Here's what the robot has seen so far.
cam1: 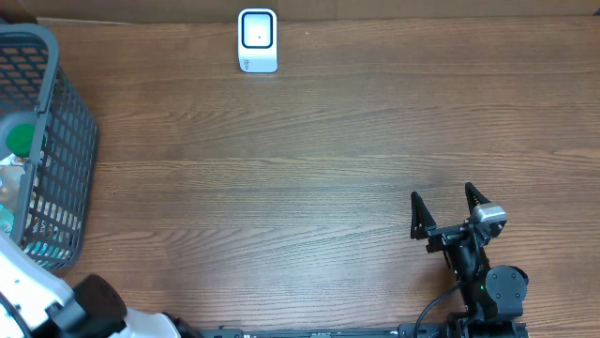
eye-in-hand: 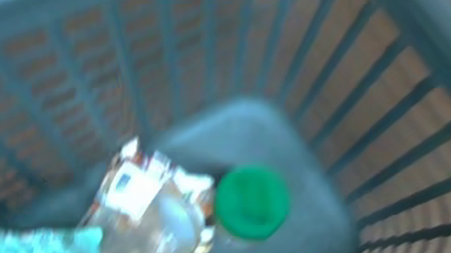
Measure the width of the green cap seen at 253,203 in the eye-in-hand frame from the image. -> 0.069 m.
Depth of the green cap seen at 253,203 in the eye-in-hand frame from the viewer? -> 0.388 m.
